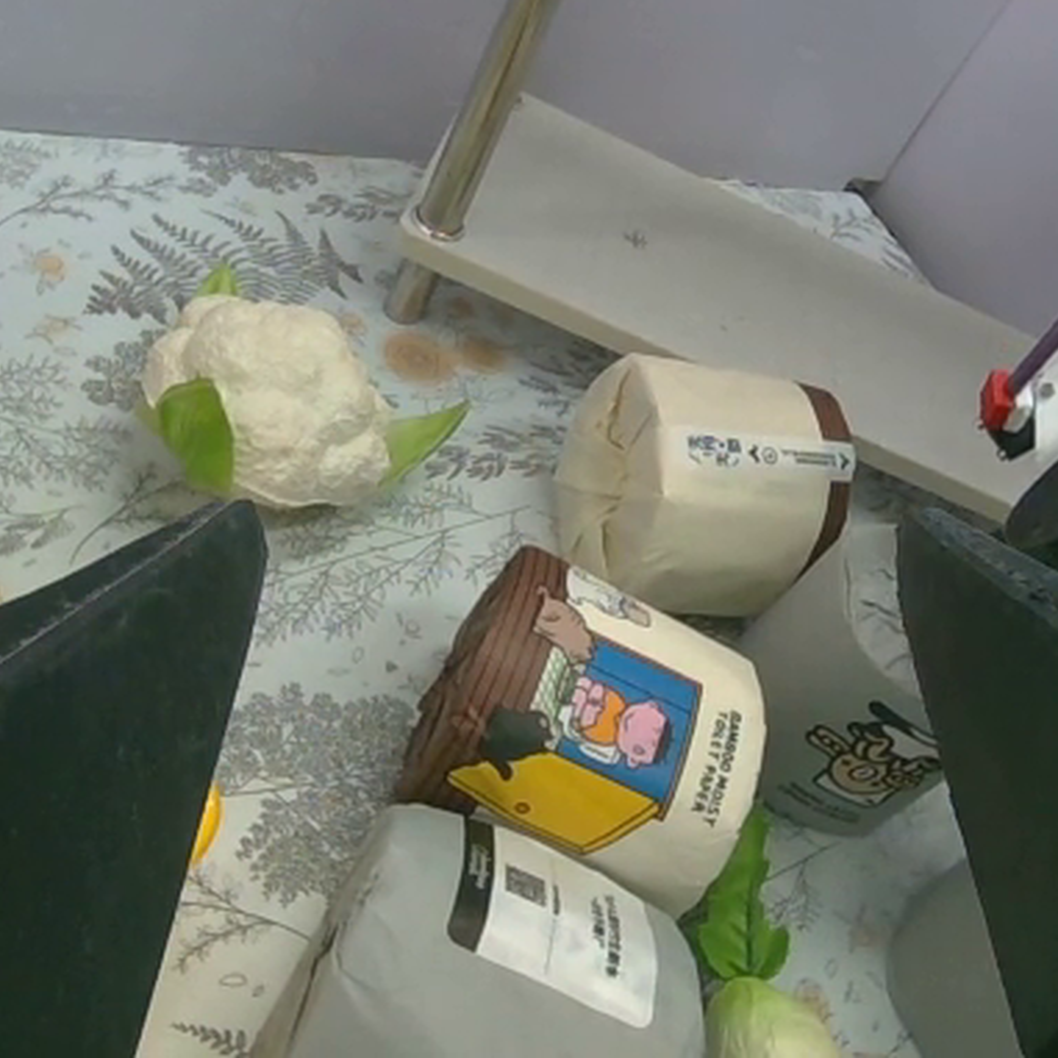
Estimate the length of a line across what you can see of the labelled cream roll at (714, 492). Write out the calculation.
True size ≈ 14.3 cm
Edges: (560, 466), (845, 515)
Size in pixels = √((845 - 560)² + (515 - 466)²) = 289 px
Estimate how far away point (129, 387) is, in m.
0.517
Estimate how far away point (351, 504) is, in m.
0.478
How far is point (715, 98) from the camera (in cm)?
85.6
